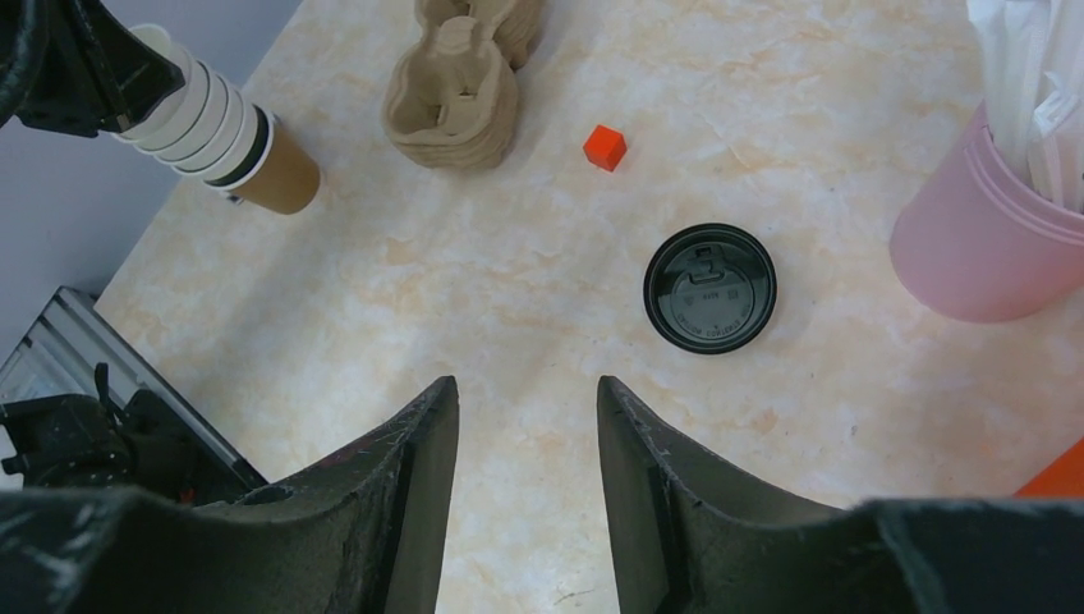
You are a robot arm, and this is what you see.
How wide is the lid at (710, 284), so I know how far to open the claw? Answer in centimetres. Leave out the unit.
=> 9.1
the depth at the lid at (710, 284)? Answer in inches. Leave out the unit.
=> 16.0
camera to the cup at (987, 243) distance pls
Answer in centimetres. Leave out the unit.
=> 28.8
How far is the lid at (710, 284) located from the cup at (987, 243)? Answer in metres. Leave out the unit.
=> 0.163
